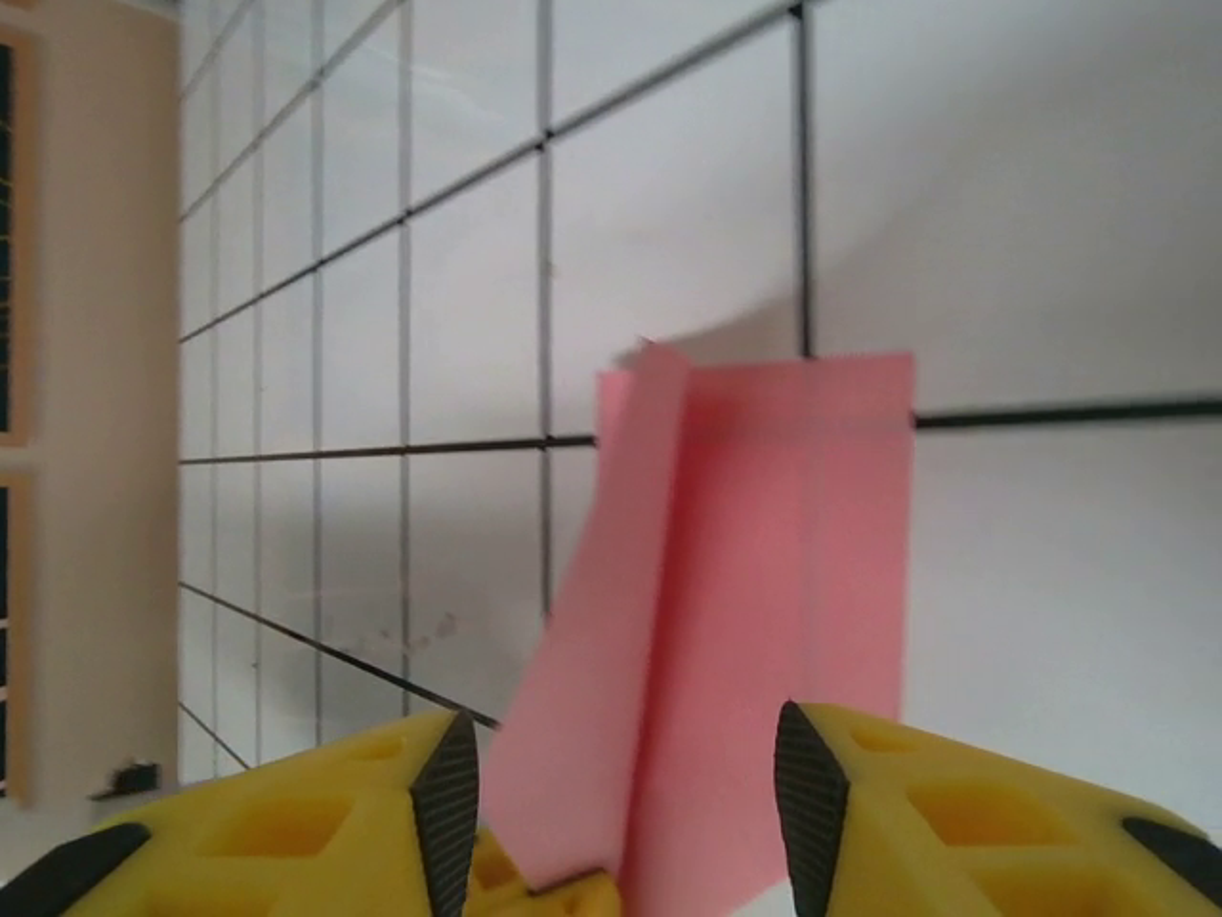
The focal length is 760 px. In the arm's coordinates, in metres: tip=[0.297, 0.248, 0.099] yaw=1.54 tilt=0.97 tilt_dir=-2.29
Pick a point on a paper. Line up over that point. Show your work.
Paper: at (778, 564)
Spot straight below the gripper: (951, 659)
Error right in the picture ≈ -0.040 m
Error up in the picture ≈ 0.019 m
Picture right, in the arm's axes = (cos(yaw), sin(yaw)) = (cos(1.54), sin(1.54)) = (0.031, 1.000)
Picture up, in the arm's axes = (-sin(yaw), cos(yaw)) = (-1.000, 0.031)
Move = error right * picture right + error up * picture up = -0.040 * (0.031, 1.000) + 0.019 * (-1.000, 0.031) = (-0.020, -0.039) m
Target = tip + move = (0.297, 0.248) + (-0.020, -0.039) = (0.277, 0.209) m
Length of the move = sqrt((-0.020)^2 + (-0.039)^2) = 0.044 m
Lined up already (within 0.02 m)? 0.044 >= 0.02, so no
